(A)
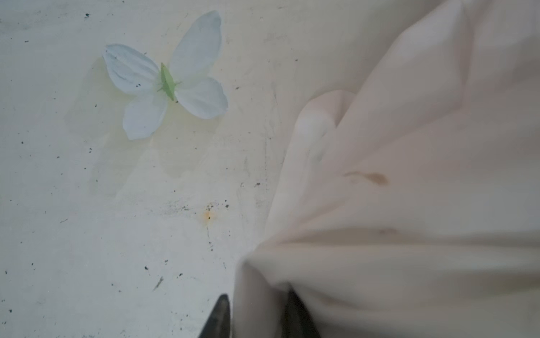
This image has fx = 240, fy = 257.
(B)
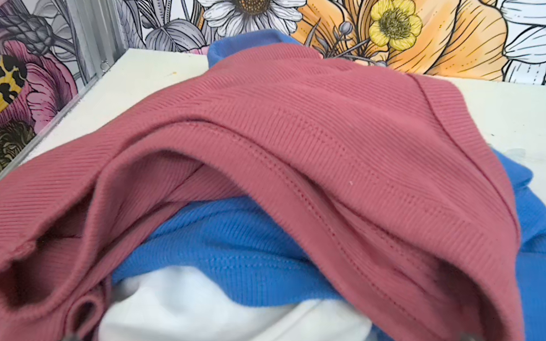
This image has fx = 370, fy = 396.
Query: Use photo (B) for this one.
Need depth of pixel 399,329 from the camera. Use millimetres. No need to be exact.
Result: 132mm
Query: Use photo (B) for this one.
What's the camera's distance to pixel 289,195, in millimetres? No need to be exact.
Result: 134mm
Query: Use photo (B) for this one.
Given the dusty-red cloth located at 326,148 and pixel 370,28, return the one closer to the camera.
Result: the dusty-red cloth located at 326,148
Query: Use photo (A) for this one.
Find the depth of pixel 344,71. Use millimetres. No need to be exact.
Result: 174mm
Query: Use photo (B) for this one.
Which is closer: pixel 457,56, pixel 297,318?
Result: pixel 297,318
